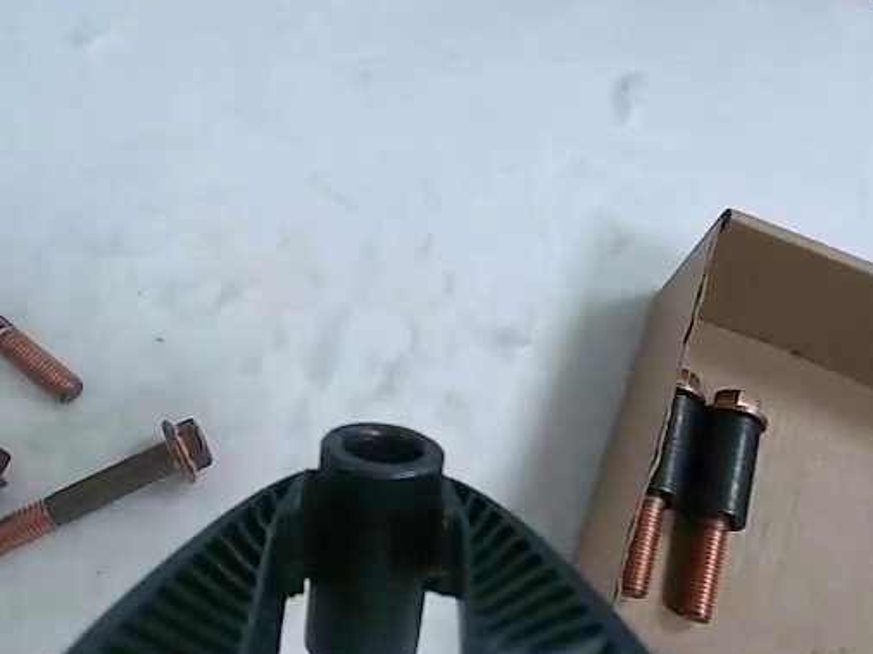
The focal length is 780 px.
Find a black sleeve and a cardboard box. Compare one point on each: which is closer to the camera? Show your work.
Black sleeve: pixel (370, 561), depth: about 12.0 cm
Cardboard box: pixel (816, 292), depth: about 26.9 cm
Compare the depths: 12.0 < 26.9
Closer to the camera: black sleeve
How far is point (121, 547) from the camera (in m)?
0.230
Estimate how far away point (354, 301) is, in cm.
27.4
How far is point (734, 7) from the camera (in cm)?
36.8
